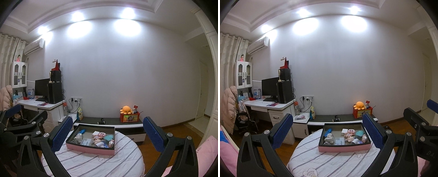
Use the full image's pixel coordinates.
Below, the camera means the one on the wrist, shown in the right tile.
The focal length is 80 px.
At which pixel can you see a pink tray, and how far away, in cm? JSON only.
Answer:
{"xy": [344, 148], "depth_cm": 34.6}

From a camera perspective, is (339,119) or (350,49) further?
(350,49)

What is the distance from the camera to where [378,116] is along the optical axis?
152.2cm

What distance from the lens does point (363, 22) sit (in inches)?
51.12

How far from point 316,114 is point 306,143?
3.842 feet

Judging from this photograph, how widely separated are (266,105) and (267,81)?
0.591 metres

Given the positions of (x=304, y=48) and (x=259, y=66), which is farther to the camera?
(x=259, y=66)

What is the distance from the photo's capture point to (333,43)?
1.417 meters

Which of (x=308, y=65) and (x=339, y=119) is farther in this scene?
(x=308, y=65)

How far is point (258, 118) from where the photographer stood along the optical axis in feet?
5.897

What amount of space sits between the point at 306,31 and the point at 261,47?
1.254 metres

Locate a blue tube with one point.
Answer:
(328,132)

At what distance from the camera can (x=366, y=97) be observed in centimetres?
149.4

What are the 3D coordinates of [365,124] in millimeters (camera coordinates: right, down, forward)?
(52, 48, 99)

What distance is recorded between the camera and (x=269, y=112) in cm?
106.8

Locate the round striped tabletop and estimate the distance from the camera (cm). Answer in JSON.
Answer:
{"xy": [323, 160], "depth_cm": 29.6}

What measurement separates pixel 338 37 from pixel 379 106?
162.9cm

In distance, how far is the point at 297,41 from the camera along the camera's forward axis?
1.454 meters

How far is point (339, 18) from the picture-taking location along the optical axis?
1329 millimetres

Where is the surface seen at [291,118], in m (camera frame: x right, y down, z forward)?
(-0.051, 0.042, 0.108)

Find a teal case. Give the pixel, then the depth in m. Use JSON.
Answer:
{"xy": [359, 134], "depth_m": 0.445}
